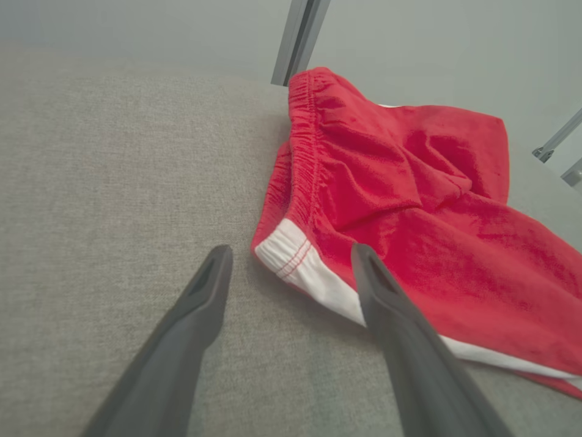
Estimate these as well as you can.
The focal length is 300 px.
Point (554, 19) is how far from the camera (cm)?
65.8 cm
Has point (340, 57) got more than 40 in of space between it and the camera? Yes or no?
no
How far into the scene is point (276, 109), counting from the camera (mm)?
280 mm
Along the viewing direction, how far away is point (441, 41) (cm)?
64.2 cm
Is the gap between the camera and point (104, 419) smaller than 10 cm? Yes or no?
yes
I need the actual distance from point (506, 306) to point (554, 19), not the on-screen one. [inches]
33.8 in
